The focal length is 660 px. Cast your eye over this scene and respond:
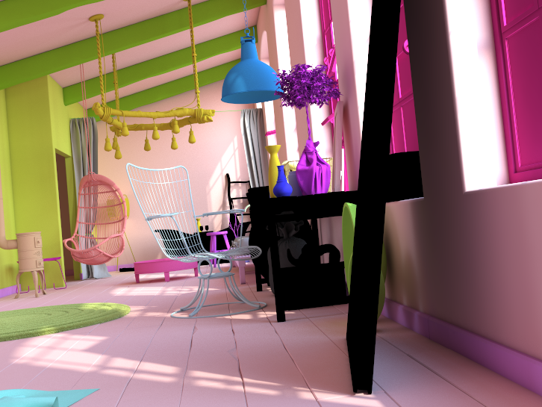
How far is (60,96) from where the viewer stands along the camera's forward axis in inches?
432

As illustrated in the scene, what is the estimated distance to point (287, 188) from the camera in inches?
176

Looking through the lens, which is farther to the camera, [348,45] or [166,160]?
[166,160]

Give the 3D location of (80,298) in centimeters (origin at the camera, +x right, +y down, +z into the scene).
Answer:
(-219, 109, 774)

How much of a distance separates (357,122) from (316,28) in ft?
7.81

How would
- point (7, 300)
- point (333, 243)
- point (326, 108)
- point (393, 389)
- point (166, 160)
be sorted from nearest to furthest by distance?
point (393, 389), point (333, 243), point (326, 108), point (7, 300), point (166, 160)

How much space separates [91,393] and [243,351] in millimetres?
868

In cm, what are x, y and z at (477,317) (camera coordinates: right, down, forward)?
(85, 47, 269)

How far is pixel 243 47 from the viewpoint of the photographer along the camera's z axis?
17.8ft

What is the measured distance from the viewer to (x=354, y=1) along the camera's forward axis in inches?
178

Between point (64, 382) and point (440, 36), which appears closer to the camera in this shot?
point (440, 36)

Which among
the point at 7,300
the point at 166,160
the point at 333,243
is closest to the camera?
the point at 333,243

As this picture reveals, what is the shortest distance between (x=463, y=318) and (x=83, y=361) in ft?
6.73

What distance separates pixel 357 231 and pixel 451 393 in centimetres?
113

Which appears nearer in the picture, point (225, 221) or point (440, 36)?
point (440, 36)

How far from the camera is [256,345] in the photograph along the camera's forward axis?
3603 millimetres

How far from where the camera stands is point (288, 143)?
8858mm

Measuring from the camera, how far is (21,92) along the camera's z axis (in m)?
10.1

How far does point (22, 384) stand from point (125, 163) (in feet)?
34.5

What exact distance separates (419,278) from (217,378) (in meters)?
1.19

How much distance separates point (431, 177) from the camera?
3.09 m

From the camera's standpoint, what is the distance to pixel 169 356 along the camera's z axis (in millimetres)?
3542

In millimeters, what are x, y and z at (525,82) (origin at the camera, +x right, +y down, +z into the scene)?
(998, -473, 2540)
